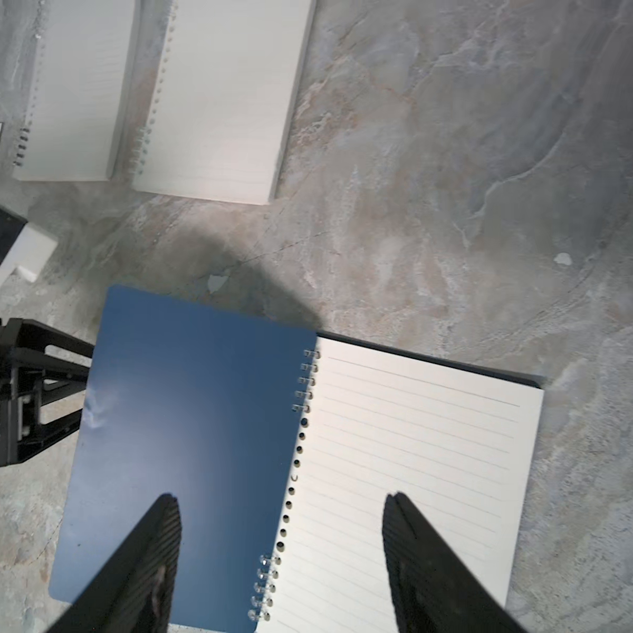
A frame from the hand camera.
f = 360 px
Which is nearer to bumping into the bottom border of the picture: the cream notebook at column 210, row 148 or the blue notebook at column 252, row 416? -> the blue notebook
If you tore the picture into two strips with a vertical tear separating the white lined page at column 421, row 429 from the blue notebook at column 252, row 416, which strip would the blue notebook at column 252, row 416 be on, the left or right strip? -> left
Pulling a string tight with the white lined page at column 421, row 429 as the anchor and the blue notebook at column 252, row 416 as the far end, which way does it stretch in the image, right or left? -> left
